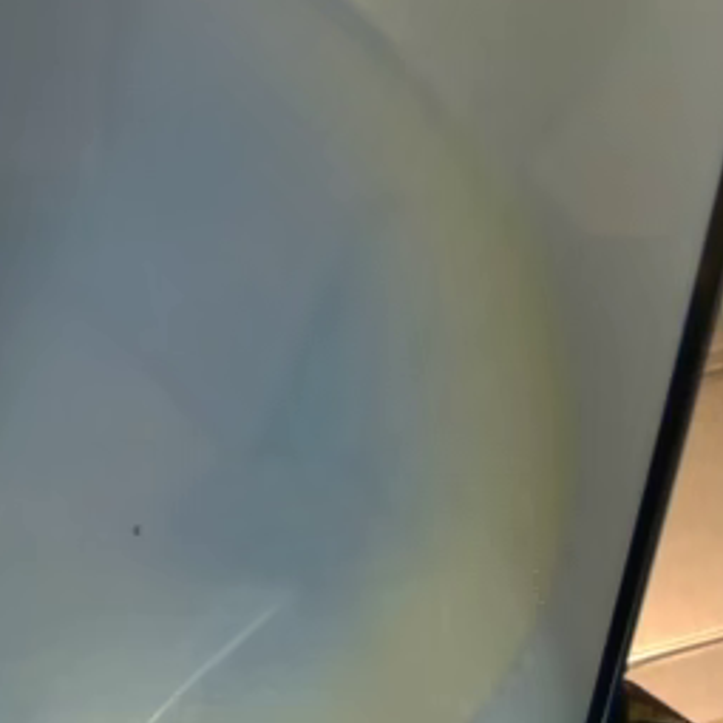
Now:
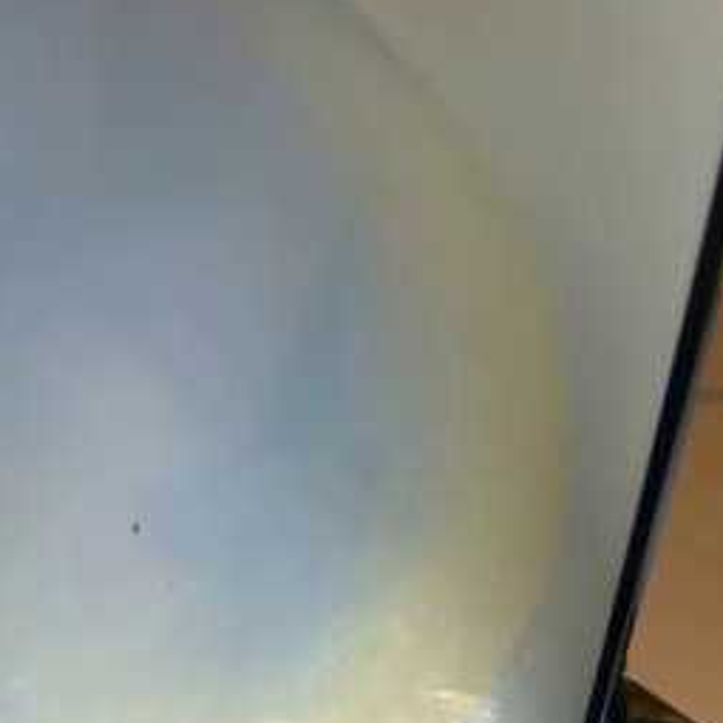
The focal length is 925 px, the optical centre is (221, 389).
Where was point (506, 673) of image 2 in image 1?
moved
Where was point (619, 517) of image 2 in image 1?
moved
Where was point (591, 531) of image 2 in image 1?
moved
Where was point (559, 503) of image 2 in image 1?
moved
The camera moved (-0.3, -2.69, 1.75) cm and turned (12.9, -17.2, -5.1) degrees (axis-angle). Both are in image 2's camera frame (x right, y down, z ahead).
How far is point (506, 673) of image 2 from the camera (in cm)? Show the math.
Match in image 1: it moved, so can't triangulate
Depth by eye ≈ 8.3 cm
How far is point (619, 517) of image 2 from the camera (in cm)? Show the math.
Match in image 1: it moved, so can't triangulate
Depth by eye ≈ 7.7 cm
